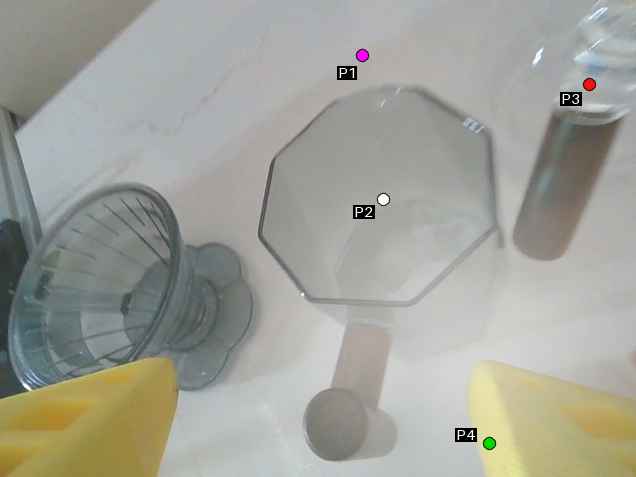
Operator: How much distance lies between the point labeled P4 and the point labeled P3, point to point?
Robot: Approx. 4.1 inches
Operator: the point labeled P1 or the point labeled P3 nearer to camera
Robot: The point labeled P3
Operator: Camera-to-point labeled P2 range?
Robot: Approx. 8.6 inches
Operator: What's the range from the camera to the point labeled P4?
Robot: Approx. 3.3 inches
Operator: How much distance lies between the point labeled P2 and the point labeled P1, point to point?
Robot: Approx. 5.1 inches
